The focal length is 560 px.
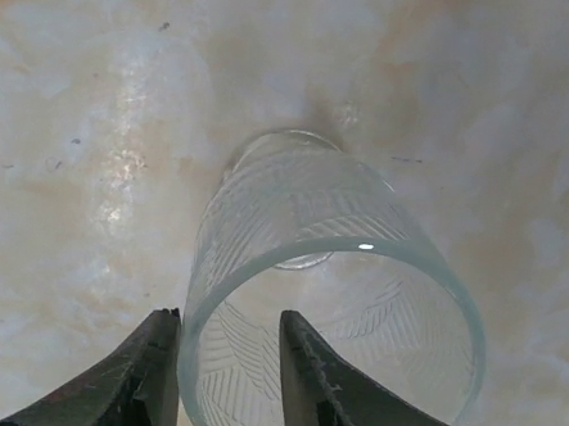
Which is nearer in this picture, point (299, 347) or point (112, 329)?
point (299, 347)

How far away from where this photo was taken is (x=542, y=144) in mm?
228

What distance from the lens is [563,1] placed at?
0.208m

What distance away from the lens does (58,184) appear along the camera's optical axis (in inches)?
8.42

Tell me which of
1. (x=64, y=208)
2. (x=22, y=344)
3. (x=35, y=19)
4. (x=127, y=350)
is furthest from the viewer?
(x=22, y=344)

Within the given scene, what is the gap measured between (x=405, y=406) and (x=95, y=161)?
166 millimetres

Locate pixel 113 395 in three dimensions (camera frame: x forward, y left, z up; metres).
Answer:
(0.082, 0.026, -0.028)

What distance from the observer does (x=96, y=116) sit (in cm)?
20.6

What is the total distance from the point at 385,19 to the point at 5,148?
14.9cm

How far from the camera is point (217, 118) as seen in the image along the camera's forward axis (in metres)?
0.211

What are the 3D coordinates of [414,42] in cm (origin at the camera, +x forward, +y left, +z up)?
(20.8, -4.6, 6.1)

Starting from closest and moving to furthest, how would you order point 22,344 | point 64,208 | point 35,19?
point 35,19 < point 64,208 < point 22,344

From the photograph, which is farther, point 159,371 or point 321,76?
point 321,76

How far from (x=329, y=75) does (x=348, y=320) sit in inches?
3.88

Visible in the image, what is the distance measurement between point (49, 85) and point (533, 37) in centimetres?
17.8

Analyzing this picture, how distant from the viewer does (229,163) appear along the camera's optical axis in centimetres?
21.8

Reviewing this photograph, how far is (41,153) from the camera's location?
20.9 centimetres

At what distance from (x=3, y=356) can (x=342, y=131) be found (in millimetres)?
180

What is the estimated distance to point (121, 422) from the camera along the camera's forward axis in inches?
3.04

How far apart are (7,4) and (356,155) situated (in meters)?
0.138

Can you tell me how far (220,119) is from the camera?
211 mm

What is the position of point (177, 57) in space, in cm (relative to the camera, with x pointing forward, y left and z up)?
(20.2, 3.9, 5.6)

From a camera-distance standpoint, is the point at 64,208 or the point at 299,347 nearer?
the point at 299,347
